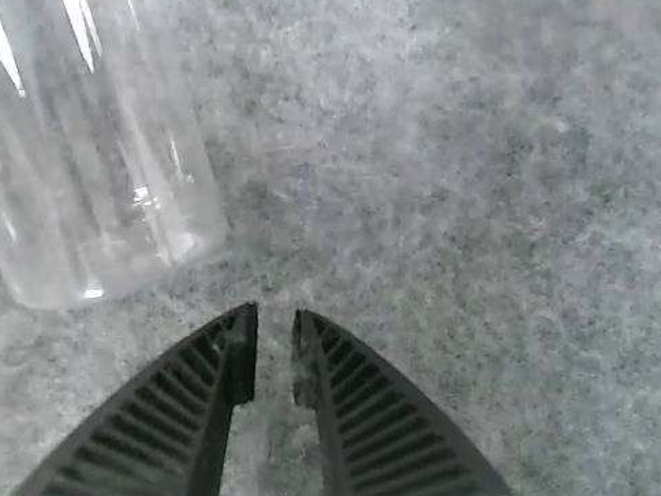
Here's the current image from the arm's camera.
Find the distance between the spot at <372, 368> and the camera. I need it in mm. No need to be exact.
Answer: 110mm
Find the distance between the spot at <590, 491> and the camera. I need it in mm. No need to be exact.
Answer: 143mm
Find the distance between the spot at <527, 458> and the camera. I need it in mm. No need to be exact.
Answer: 143mm
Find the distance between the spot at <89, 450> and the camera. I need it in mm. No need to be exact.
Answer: 87mm
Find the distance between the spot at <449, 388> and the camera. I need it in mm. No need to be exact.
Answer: 143mm
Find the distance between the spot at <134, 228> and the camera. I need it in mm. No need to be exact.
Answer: 145mm
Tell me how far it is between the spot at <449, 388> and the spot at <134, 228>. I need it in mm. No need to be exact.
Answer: 82mm
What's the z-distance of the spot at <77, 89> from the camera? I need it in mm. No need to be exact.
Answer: 146mm
